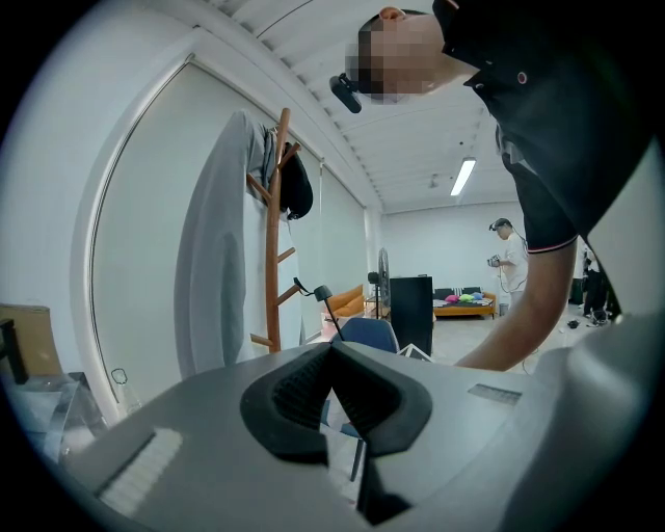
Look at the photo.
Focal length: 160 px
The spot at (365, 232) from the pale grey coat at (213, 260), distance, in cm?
332.8
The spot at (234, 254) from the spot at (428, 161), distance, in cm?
315.8
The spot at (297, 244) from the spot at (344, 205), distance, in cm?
140.7
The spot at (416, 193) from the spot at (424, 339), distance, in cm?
332.9
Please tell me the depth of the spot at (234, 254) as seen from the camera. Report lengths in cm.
17.6
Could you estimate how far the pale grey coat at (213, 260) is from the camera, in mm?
157
